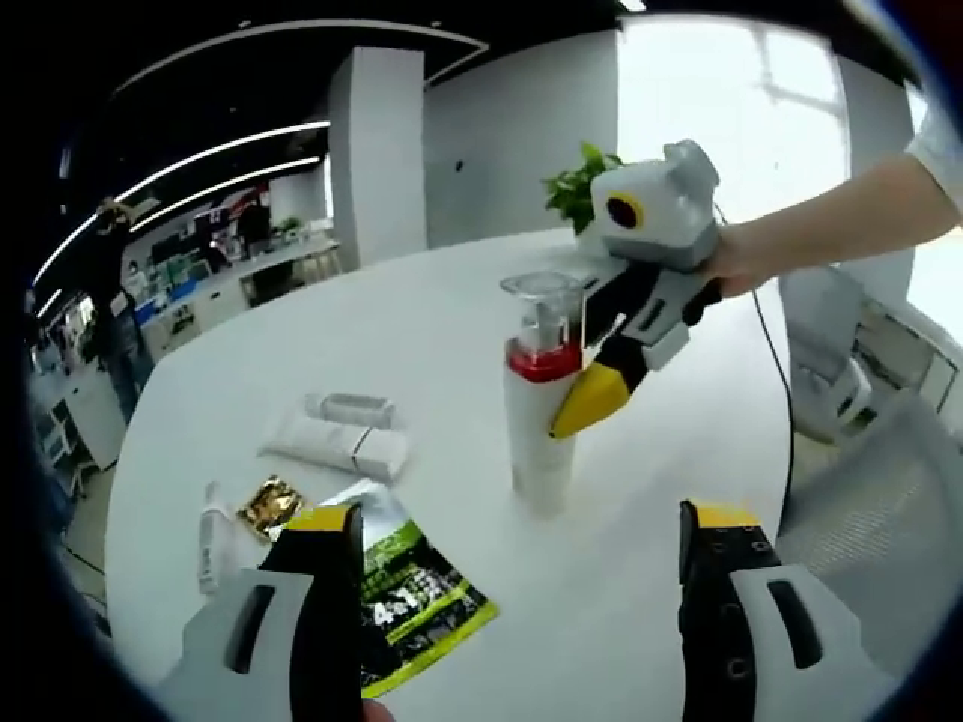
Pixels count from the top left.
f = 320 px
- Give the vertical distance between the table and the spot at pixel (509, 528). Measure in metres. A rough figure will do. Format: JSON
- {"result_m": 0.00}
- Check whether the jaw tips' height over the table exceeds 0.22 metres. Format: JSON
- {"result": false}
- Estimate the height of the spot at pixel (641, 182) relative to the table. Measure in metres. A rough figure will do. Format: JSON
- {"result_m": 0.22}
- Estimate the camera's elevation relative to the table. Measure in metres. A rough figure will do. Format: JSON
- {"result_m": 0.21}
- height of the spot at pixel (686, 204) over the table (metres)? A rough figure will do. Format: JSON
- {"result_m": 0.21}
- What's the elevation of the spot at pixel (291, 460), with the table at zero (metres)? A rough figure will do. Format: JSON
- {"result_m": 0.00}
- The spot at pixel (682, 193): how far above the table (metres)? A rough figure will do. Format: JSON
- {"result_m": 0.22}
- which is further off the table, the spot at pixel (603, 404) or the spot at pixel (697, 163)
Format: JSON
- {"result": "spot at pixel (697, 163)"}
